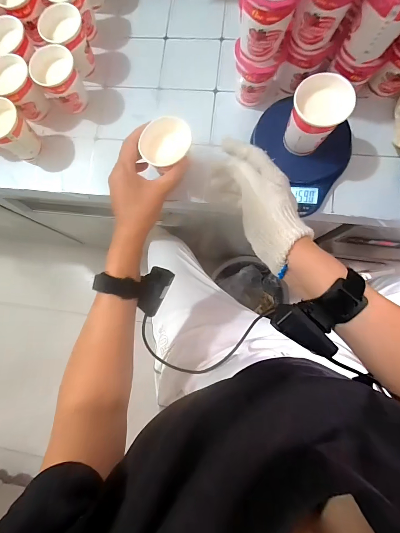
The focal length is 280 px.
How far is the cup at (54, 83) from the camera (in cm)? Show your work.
Endpoints: (46, 45), (74, 113)
Actual size: about 12.0 cm
Apparent size = sqrt((74 - 46)^2 + (113 - 45)^2) = 74 px
Distance from the camera = focal length * actual size / apparent size = 280 * 12.0 / 74 = 45.4 cm
